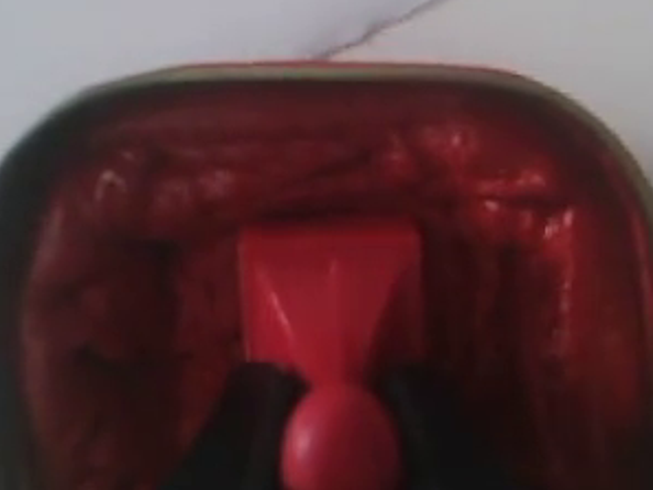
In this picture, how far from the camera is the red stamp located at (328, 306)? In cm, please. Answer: Looks like 11.2 centimeters.
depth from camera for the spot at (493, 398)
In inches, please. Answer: 5.0 inches from the camera.
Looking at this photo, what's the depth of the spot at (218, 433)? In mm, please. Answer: Around 102 millimeters.
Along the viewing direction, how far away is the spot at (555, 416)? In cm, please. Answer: Depth: 12.7 centimeters.
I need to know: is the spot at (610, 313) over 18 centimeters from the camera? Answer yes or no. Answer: no
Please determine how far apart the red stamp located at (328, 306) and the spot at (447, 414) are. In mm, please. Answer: That's roughly 17 millimeters.
